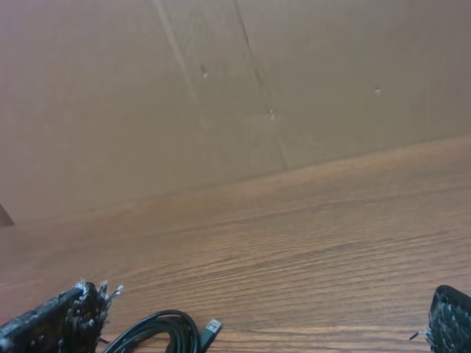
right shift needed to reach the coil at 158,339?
No.
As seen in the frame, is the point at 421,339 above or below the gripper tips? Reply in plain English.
In the frame, the point at 421,339 is below the gripper tips.
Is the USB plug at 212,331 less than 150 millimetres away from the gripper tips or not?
No.
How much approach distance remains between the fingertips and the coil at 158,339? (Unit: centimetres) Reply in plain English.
The approach depth from the fingertips to the coil at 158,339 is about 18.1 centimetres.
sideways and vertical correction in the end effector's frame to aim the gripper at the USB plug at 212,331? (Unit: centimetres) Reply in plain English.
The alignment correction needed for the USB plug at 212,331 in gripper coordinates is 6.3 centimetres to the left and 21.2 centimetres down.
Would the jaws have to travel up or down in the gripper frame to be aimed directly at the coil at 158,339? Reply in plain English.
For pointing at the coil at 158,339, the required vertical shift in the gripper frame is down.
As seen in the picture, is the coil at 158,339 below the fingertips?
Yes.
